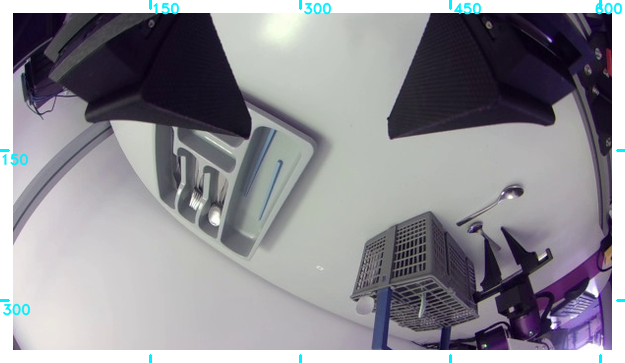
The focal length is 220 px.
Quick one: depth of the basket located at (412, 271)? About 25.2cm
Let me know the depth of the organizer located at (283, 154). About 33.4cm
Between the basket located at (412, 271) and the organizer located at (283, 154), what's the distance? About 24.7cm
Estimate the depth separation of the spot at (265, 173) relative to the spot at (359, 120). About 10.7cm
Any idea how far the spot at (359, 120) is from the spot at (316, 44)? About 10.7cm
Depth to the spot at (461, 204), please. About 28.4cm
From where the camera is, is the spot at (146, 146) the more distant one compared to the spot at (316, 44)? Yes
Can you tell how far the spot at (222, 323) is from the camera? About 53.8cm
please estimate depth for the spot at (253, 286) About 66.5cm
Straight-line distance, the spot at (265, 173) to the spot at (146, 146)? About 36.4cm
